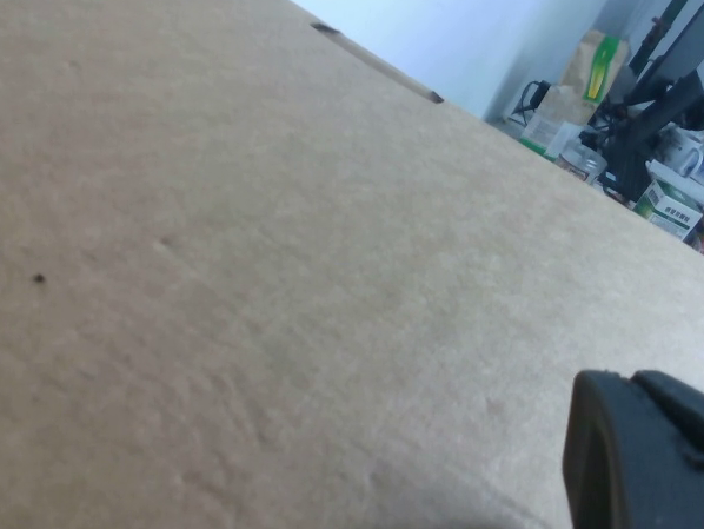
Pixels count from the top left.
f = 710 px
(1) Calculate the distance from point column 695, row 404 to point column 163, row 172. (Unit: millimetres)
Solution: 143 millimetres
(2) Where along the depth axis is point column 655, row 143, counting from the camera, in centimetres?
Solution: 162.0 centimetres
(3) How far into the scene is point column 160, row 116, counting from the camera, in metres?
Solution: 0.217 metres
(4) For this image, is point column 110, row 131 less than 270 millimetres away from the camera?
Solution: yes
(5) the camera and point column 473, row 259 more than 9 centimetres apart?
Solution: yes
